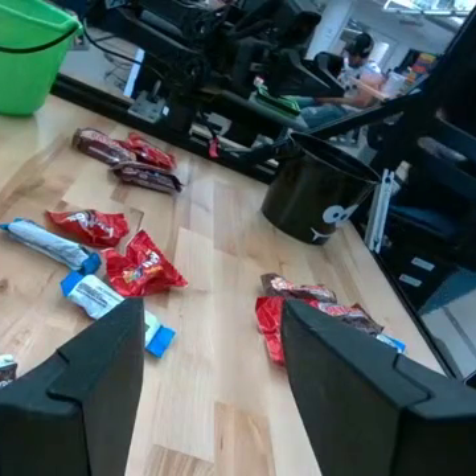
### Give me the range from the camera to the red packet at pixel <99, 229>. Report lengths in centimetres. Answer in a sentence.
I'd estimate 40.2 centimetres.

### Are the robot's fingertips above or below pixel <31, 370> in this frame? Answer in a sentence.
In the frame, the robot's fingertips are above pixel <31, 370>.

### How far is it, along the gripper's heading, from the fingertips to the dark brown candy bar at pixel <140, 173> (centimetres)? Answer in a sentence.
I'd say 44.0 centimetres.

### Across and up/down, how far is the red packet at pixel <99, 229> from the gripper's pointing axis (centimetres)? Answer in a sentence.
Aligning the claw with the red packet at pixel <99, 229> in the tool frame takes 8.2 centimetres to the left and 7.0 centimetres down.

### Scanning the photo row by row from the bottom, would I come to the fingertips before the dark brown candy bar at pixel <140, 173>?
Yes.

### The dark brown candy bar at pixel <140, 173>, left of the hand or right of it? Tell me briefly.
Left, as far as I can tell.

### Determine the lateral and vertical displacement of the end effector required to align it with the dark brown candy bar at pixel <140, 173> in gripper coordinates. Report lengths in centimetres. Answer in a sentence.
Go 5.6 centimetres to the left and 4.8 centimetres down.

